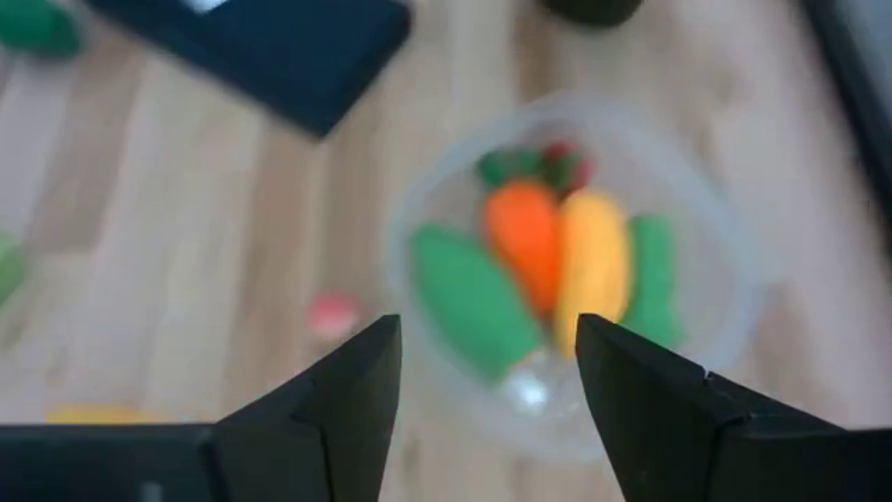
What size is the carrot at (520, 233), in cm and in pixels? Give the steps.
True span ≈ 6.1 cm
Opposite edges: (518, 180), (524, 294)
Apparent span = sqrt((524 - 518)^2 + (294 - 180)^2) = 114 px
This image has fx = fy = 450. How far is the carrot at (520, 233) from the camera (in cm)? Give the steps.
Depth = focal length * true span / apparent span = 450 * 6.1 / 114 = 24.1 cm
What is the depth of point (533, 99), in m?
0.316
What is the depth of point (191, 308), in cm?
26.0
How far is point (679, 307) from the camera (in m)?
0.255
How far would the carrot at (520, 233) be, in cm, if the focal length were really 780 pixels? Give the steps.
Depth = focal length * true span / apparent span = 780 * 6.1 / 114 = 41.7 cm
